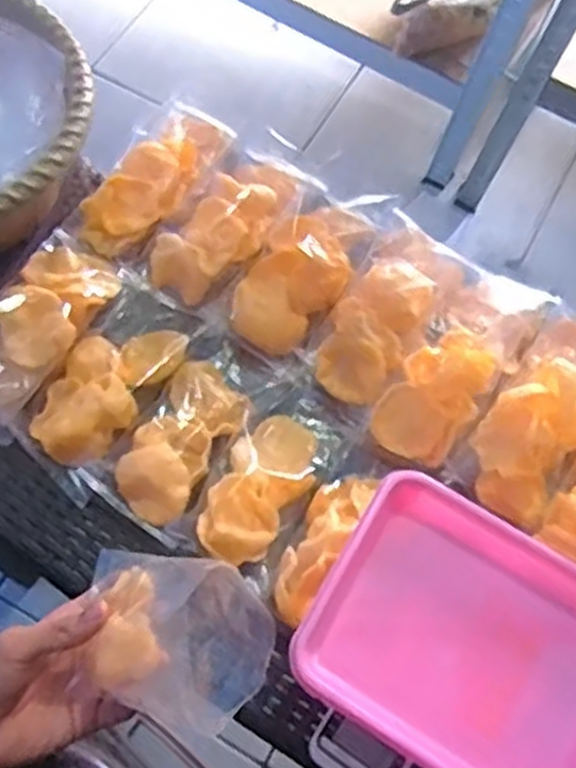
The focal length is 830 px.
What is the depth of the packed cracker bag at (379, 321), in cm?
73.6
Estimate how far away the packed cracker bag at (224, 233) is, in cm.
77.1
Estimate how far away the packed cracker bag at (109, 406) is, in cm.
71.7
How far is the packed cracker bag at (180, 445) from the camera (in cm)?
70.2
